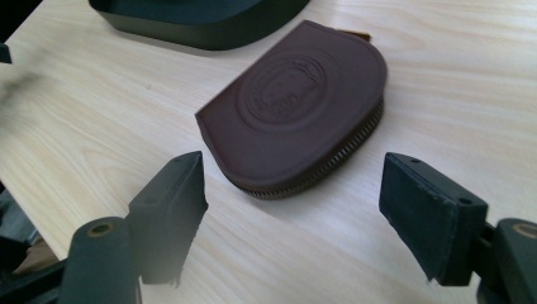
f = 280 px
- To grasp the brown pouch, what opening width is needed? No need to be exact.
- 11 cm
